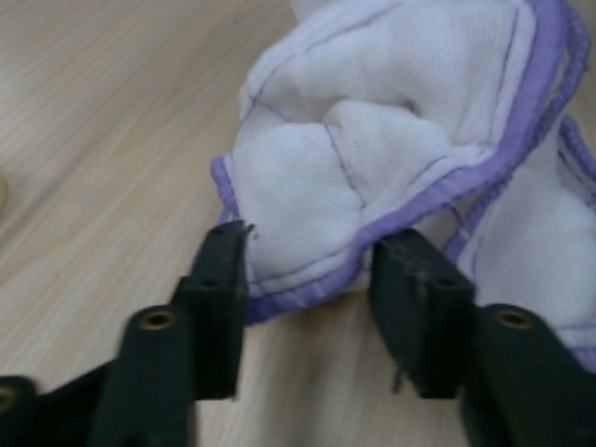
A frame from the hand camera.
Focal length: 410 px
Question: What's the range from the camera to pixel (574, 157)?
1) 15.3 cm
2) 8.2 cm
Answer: 1)

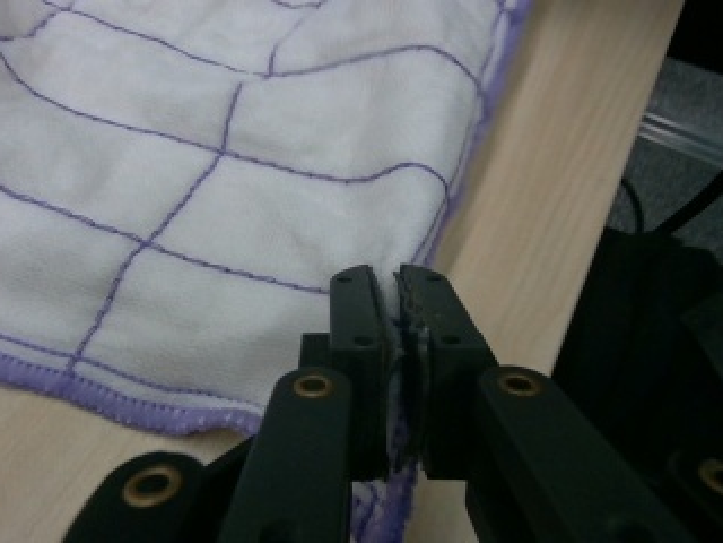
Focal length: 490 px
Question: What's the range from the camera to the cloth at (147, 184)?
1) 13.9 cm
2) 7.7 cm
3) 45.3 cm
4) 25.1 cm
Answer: 1)

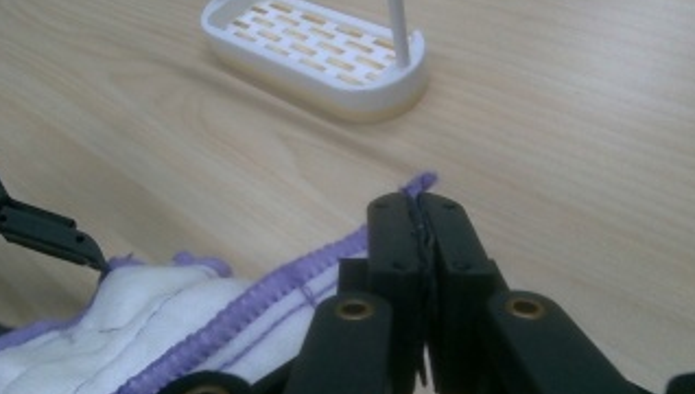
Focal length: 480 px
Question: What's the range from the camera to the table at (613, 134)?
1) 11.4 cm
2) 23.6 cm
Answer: 2)

